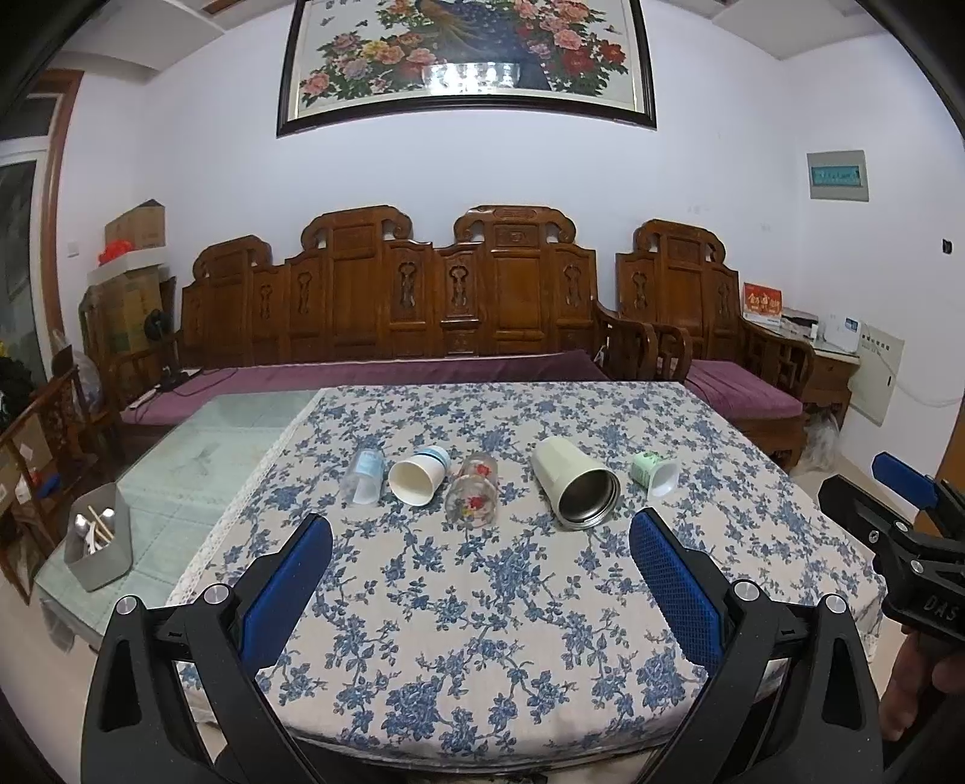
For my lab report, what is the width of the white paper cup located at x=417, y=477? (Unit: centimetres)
6.4 cm
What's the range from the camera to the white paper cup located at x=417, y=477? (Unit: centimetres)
50.4 cm
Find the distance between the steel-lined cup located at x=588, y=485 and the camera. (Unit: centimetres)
49.9 cm
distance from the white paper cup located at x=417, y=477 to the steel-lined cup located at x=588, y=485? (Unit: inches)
9.4 in
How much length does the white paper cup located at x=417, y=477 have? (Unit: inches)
3.7 in
